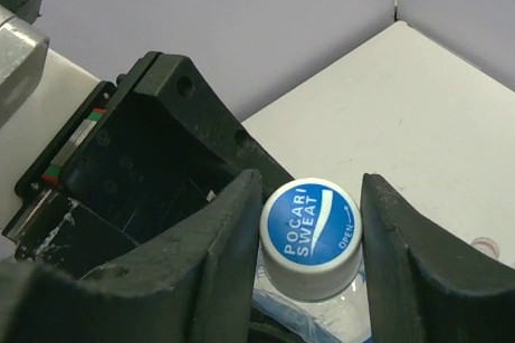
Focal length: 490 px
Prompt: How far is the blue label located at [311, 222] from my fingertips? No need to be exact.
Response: ~16 millimeters

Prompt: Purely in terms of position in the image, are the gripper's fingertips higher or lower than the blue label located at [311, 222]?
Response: higher

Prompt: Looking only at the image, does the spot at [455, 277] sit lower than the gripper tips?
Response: yes

